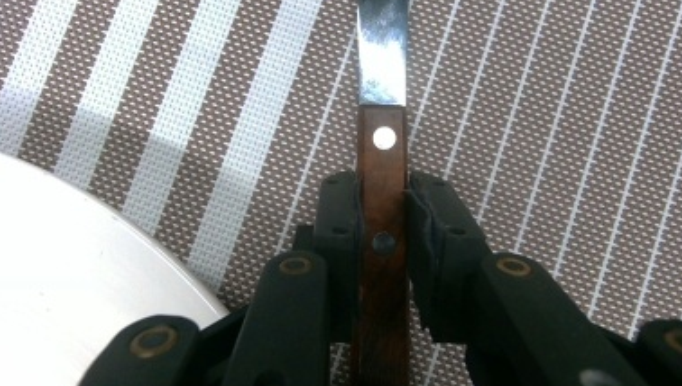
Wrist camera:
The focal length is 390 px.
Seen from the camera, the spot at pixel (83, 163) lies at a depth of 11.4 cm.
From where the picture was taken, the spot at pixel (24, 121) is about 11.5 cm away.
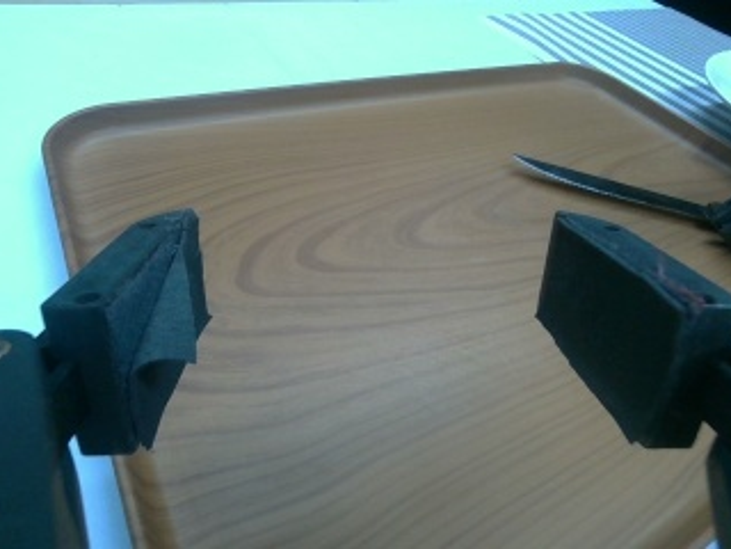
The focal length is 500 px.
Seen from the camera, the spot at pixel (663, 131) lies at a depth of 33.6 cm.
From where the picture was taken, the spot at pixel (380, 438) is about 15.2 cm away.
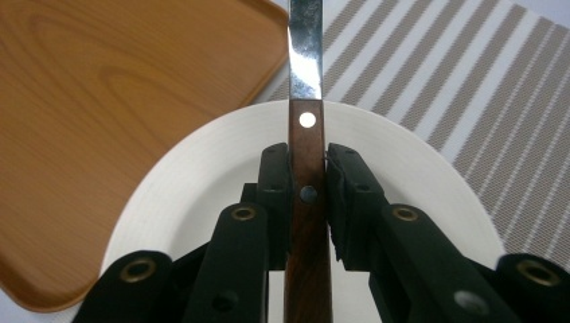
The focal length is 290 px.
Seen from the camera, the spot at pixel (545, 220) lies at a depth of 19.1 cm.
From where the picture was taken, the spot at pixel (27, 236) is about 19.0 cm away.
